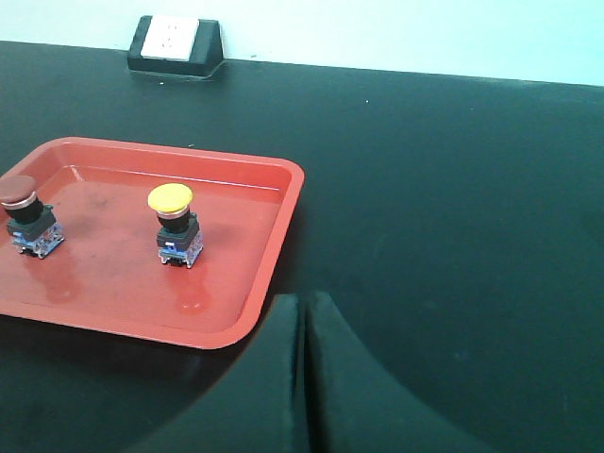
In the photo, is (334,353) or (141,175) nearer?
(334,353)

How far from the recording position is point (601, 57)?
0.756m

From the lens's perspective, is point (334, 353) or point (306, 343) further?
point (306, 343)

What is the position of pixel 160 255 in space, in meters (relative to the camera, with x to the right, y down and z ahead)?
(-0.134, 0.042, 0.447)

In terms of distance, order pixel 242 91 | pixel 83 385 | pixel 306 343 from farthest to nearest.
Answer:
pixel 242 91 > pixel 83 385 > pixel 306 343

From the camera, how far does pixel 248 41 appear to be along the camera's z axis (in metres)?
0.856

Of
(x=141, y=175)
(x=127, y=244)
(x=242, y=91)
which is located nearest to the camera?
(x=127, y=244)

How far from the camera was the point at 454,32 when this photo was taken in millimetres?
777

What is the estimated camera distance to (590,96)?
0.752 m

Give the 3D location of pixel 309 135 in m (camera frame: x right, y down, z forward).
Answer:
(0.011, -0.107, 0.659)

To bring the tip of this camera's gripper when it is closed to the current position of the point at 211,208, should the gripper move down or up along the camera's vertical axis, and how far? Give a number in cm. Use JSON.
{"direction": "up", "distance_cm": 3.3}

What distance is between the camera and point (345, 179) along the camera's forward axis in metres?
0.575

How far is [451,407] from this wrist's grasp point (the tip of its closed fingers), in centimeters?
27.8

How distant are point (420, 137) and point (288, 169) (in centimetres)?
22.3

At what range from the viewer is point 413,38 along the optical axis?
79.5 cm

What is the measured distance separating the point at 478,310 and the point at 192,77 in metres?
0.613

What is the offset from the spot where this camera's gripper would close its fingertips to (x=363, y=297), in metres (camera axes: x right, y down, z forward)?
(0.057, 0.050, 0.307)

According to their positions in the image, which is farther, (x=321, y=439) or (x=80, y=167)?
(x=80, y=167)

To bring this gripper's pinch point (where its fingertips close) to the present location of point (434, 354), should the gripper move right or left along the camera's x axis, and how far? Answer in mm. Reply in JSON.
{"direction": "right", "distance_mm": 108}

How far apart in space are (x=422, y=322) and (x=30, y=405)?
0.315 metres

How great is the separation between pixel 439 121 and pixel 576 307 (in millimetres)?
351

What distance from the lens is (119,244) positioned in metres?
0.479

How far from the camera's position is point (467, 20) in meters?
0.760

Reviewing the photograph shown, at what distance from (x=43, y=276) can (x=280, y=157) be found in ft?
1.001

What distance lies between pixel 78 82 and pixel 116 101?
0.364 ft

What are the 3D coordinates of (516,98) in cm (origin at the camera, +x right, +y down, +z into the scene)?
(34.1, -17.9, 74.7)

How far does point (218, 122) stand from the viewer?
27.19 inches
